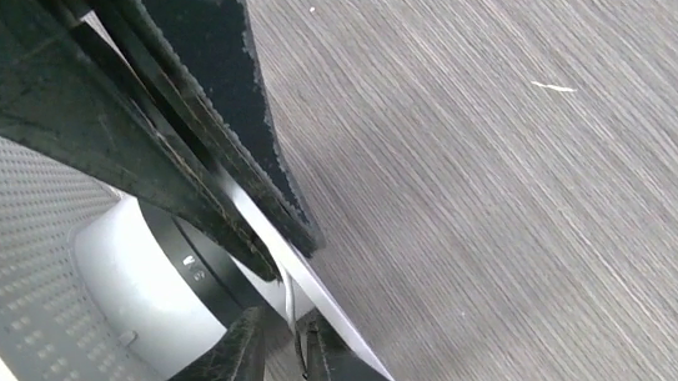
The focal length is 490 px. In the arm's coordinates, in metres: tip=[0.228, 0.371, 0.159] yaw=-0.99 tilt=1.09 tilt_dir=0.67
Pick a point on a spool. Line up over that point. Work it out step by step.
Spool: at (16, 252)
Spot straight below the gripper: (288, 327)
Gap right in the picture ≈ -0.076 m
Gap up in the picture ≈ 0.020 m
Picture right, in the arm's axes = (cos(yaw), sin(yaw)) = (cos(-0.99), sin(-0.99)) = (0.549, -0.836)
Picture up, in the arm's axes = (-sin(yaw), cos(yaw)) = (0.836, 0.549)
Move = gap right × picture right + gap up × picture up = -0.076 × (0.549, -0.836) + 0.020 × (0.836, 0.549) = (-0.025, 0.075) m
Target = tip + move = (0.228, 0.371) + (-0.025, 0.075) = (0.203, 0.446) m
Distance to move = √((-0.025)² + 0.075²) = 0.079 m
Lined up to begin with (within 0.02 m)? 0.079 ≥ 0.02, so no
